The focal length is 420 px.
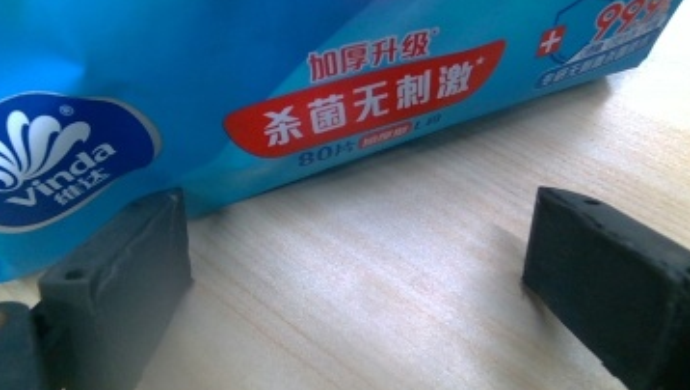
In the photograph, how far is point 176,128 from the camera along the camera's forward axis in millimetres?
81

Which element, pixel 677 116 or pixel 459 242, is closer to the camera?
pixel 459 242

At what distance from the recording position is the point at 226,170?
0.306 ft

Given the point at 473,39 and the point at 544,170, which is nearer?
the point at 473,39

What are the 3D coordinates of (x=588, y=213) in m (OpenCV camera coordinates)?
(0.043, 0.003, 0.077)

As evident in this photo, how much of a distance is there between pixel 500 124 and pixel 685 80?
2.45 inches

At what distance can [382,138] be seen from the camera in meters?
0.105

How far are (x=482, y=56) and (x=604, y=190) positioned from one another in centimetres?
5.1

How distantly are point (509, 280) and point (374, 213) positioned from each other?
36mm

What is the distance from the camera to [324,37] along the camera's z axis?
3.11 inches

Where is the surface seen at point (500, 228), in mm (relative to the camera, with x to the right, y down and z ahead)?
(39, 8, 109)

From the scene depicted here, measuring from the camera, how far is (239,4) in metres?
0.069

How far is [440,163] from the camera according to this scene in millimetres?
117

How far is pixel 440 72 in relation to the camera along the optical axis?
0.096 meters

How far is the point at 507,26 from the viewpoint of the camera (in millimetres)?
94

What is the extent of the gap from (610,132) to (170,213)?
120mm
